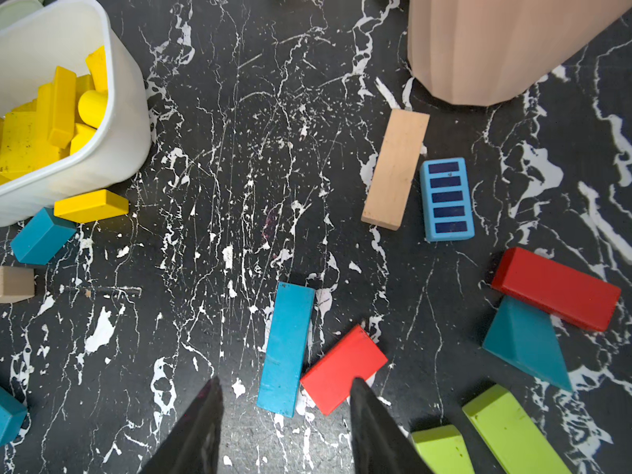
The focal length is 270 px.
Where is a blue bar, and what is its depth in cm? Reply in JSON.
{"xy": [285, 348], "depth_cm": 20.3}
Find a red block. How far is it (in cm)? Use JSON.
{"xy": [340, 368], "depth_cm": 19.4}
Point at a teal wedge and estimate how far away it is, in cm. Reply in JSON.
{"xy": [525, 345], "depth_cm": 16.2}
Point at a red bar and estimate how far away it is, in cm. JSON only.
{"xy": [557, 288], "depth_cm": 17.4}
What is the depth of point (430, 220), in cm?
19.8
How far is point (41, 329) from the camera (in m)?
0.270
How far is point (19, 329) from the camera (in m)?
0.276
